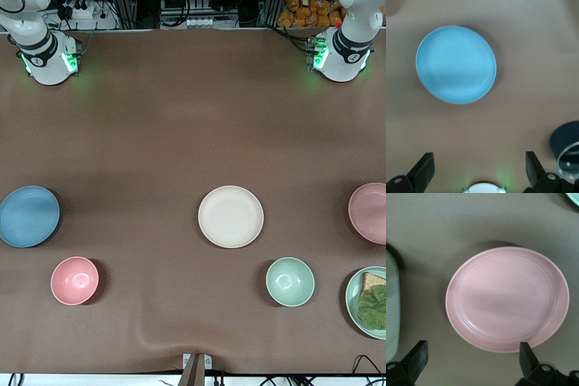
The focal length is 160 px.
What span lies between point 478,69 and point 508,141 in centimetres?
27.3

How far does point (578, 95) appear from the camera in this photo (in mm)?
435

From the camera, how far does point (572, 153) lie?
19.75 inches

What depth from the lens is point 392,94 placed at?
461mm

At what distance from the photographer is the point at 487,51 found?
0.39m

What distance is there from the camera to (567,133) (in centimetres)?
45.1

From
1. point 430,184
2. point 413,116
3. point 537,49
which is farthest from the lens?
point 430,184

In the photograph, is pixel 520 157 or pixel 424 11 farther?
pixel 520 157

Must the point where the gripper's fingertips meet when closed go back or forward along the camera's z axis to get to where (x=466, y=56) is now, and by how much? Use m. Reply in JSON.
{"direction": "forward", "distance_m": 0.231}

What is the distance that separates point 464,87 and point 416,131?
0.23 meters

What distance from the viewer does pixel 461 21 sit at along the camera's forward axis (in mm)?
359

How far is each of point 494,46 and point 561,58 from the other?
173 millimetres

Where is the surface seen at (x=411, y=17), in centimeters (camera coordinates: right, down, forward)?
(-16.2, -17.9, 36.0)

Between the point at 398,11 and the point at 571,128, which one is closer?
the point at 398,11

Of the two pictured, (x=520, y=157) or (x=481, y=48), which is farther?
(x=520, y=157)

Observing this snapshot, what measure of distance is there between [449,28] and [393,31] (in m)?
0.14

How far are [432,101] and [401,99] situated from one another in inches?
3.67

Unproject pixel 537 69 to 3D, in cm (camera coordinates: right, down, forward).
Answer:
(14.6, -7.1, 40.4)

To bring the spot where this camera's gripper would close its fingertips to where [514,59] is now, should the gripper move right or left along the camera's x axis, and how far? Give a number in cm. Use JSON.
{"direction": "right", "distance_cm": 8.3}

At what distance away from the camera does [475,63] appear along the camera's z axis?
40.3 cm

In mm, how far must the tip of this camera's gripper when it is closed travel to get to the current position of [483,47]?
282

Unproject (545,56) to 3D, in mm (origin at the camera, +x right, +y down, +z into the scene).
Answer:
(161, -101, 386)

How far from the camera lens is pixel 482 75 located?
0.42 m

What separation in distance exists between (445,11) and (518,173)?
0.61 m

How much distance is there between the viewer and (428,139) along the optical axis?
1.773ft

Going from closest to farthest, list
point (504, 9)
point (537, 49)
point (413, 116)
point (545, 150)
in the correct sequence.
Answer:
point (504, 9)
point (537, 49)
point (413, 116)
point (545, 150)

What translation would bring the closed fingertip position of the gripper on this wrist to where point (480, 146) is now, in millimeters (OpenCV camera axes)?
(-4, 116, 384)
